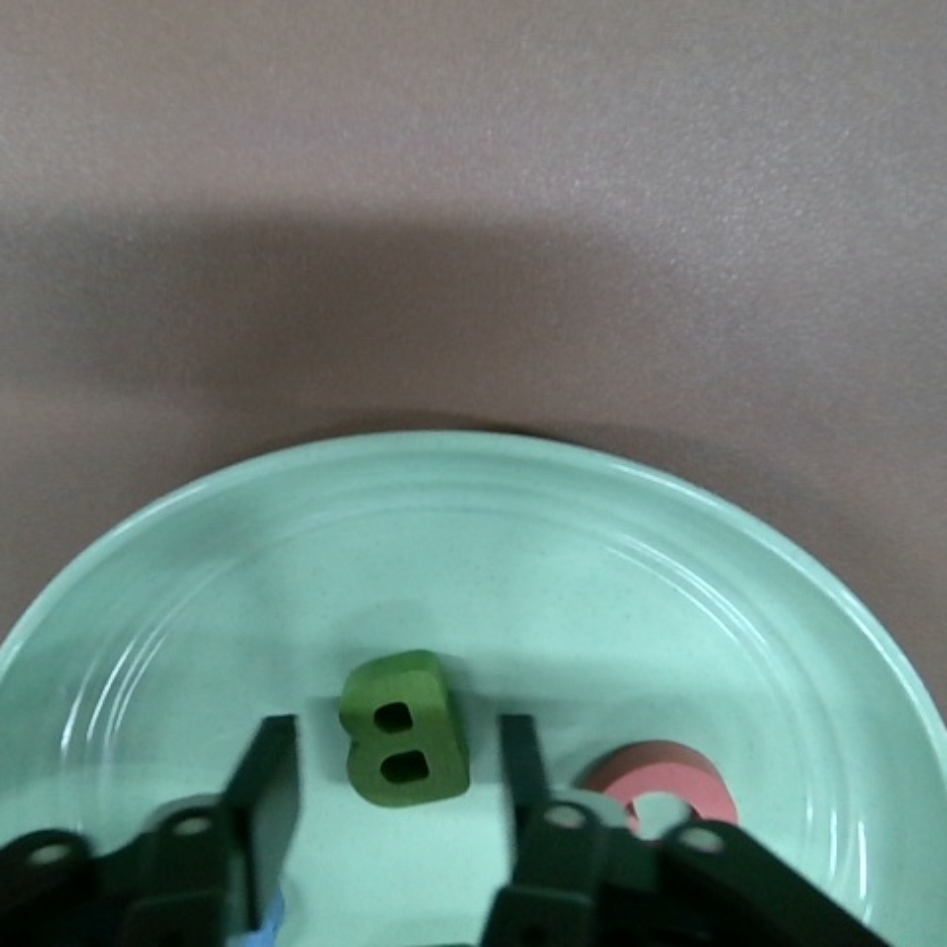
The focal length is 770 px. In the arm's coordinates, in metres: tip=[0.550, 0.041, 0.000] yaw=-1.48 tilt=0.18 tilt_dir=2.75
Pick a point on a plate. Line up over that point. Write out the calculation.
Plate: pixel (401, 551)
Going straight down, the gripper lands at: (396, 754)
Gap right in the image ≈ 0.002 m
Gap up in the image ≈ 0.048 m
Image right, in the arm's axes = (cos(yaw), sin(yaw)) = (cos(-1.48), sin(-1.48)) = (0.091, -0.996)
Image up, in the arm's axes = (-sin(yaw), cos(yaw)) = (0.996, 0.091)
Move = gap right × image right + gap up × image up = 0.002 × (0.091, -0.996) + 0.048 × (0.996, 0.091) = (0.048, 0.002) m
New position = tip + move = (0.550, 0.041) + (0.048, 0.002) = (0.598, 0.043) m
Distance to move = √(0.048² + 0.002²) = 0.048 m
Already lined up (within 0.02 m)? 0.048 ≥ 0.02, so no
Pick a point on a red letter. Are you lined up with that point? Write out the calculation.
Red letter: pixel (665, 782)
Going straight down, the gripper lands at: (396, 754)
Gap right in the image ≈ 0.056 m
Gap up in the image ≈ 0.000 m
Image right, in the arm's axes = (cos(yaw), sin(yaw)) = (cos(-1.48), sin(-1.48)) = (0.091, -0.996)
Image up, in the arm's axes = (-sin(yaw), cos(yaw)) = (0.996, 0.091)
Move = gap right × image right + gap up × image up = 0.056 × (0.091, -0.996) + 0.000 × (0.996, 0.091) = (0.005, -0.056) m
New position = tip + move = (0.550, 0.041) + (0.005, -0.056) = (0.555, -0.015) m
Distance to move = √(0.005² + (-0.056)²) = 0.056 m
Lined up (within 0.02 m)? 0.056 ≥ 0.02, so no
